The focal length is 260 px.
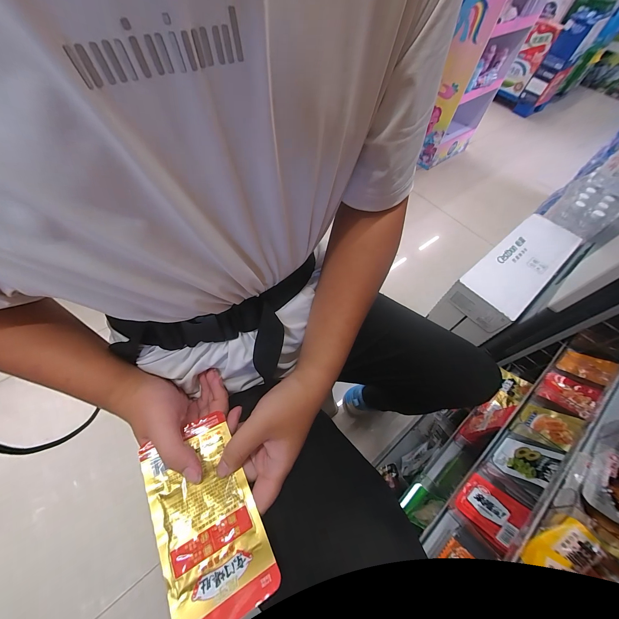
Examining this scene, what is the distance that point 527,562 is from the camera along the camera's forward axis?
0.263 m

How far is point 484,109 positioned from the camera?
174.3 cm

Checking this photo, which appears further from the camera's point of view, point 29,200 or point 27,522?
point 27,522

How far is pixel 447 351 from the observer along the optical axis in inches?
19.90

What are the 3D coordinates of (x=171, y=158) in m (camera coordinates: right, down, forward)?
(-0.079, -0.087, 0.150)

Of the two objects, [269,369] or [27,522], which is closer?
[269,369]

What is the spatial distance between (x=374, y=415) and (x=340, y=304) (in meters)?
0.837

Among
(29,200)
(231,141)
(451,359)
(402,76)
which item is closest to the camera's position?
(29,200)

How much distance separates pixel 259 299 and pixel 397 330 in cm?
39.0

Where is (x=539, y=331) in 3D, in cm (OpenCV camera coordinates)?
(57.9, 5.6, 65.8)

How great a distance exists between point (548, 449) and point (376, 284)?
413mm

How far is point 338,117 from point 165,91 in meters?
0.110

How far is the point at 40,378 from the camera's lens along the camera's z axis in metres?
0.254

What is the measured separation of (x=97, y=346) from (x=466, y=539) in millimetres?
577

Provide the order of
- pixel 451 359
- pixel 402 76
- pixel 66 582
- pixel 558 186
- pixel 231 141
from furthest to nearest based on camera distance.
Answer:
1. pixel 558 186
2. pixel 66 582
3. pixel 451 359
4. pixel 402 76
5. pixel 231 141

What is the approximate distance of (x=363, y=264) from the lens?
29.7 centimetres

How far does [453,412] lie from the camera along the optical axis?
32.21 inches

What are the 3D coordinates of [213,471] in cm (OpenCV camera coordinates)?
(-9.1, 15.4, 24.8)

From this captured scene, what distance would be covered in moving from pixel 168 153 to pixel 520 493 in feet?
1.975

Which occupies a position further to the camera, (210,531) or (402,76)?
(210,531)

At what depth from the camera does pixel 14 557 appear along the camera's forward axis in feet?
2.278

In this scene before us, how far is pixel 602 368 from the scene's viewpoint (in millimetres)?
516

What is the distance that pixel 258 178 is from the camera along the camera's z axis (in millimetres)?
188
